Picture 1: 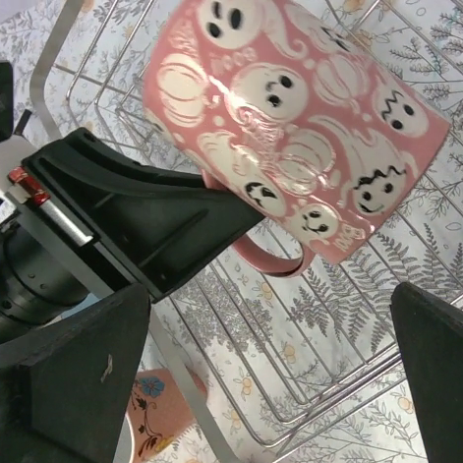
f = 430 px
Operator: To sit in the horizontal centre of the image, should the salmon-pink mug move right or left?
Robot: left
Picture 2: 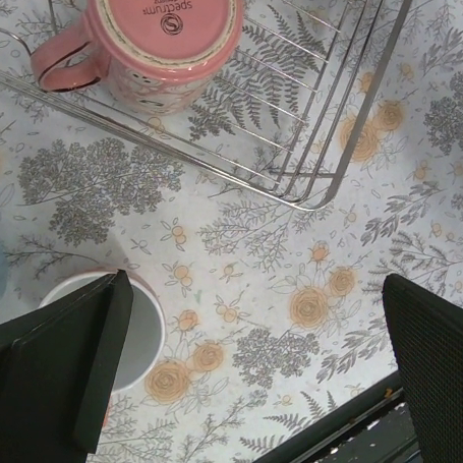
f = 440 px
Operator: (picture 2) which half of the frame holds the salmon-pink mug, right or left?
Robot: left
